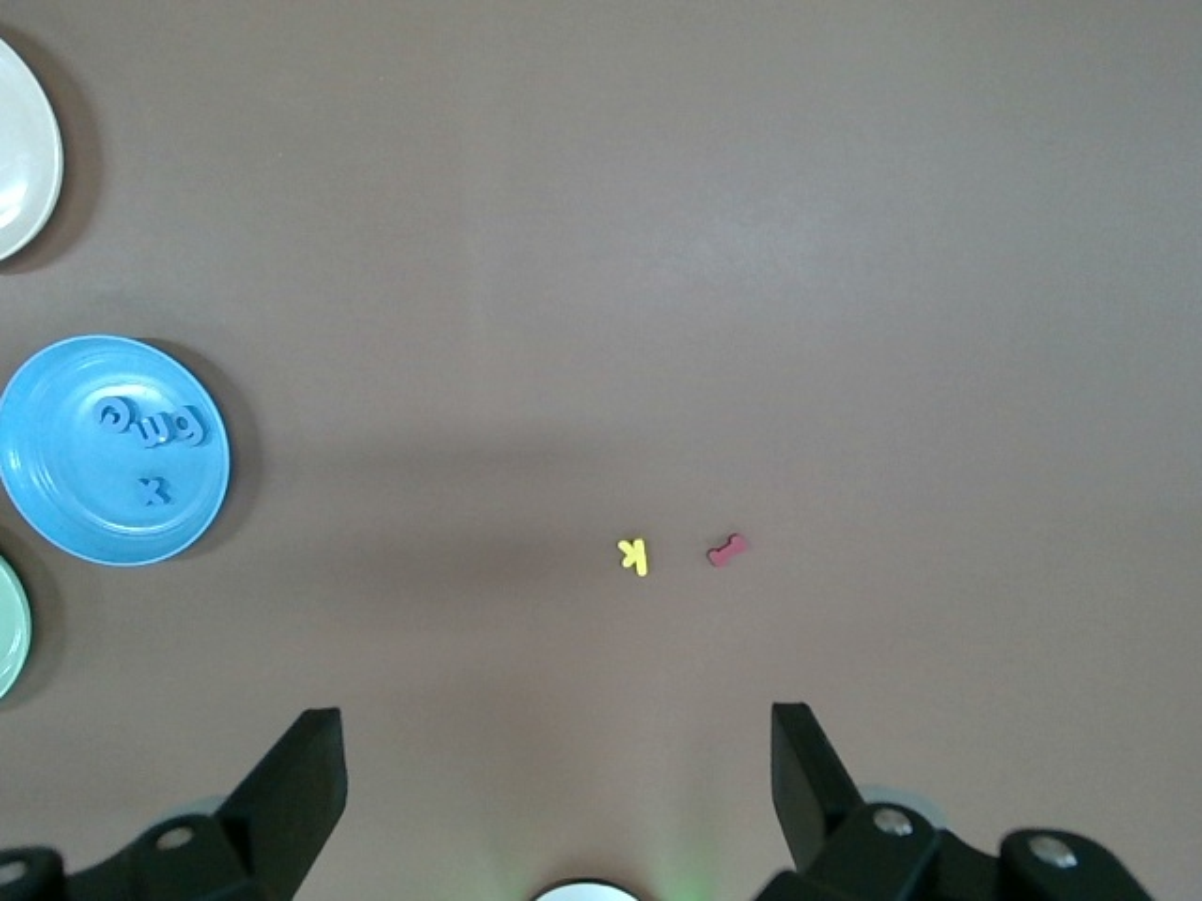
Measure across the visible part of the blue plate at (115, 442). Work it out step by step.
True size ≈ 19.7 cm
Opposite edges: (115, 336), (115, 564)
Size in pixels = 564 − 336 = 228 px
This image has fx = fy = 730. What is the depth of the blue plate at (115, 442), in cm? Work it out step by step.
Depth = focal length × true size ÷ size in pixels = 730 × 19.7 ÷ 228 = 63.1 cm
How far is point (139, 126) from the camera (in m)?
0.59
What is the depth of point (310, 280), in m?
0.61
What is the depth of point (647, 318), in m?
0.61
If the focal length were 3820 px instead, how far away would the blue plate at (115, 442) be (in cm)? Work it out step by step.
Depth = focal length × true size ÷ size in pixels = 3820 × 19.7 ÷ 228 = 330.1 cm
